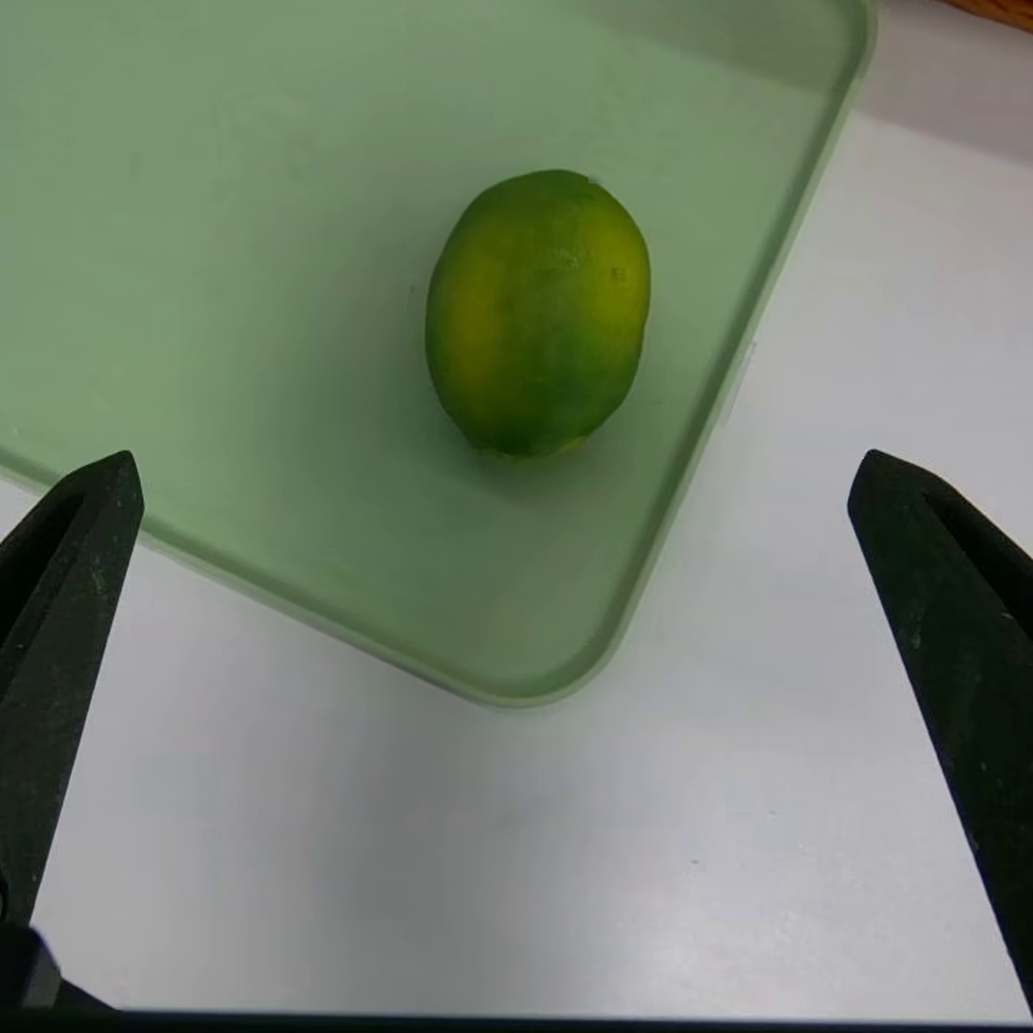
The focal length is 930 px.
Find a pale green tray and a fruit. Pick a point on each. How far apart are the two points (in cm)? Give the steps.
Pale green tray: at (76, 217), depth ≈ 34.1 cm
Fruit: at (535, 313), depth ≈ 24.5 cm
Offset in the image plane ≈ 16.6 cm
Depth offset = 34.1 - 24.5 = 9.6 cm
Total distance = √(offset in the image plane² + depth offset²) = √(16.6² + 9.6²) = 19.2 cm
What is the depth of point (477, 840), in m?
0.29
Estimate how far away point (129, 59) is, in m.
0.35
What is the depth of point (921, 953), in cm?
26.7
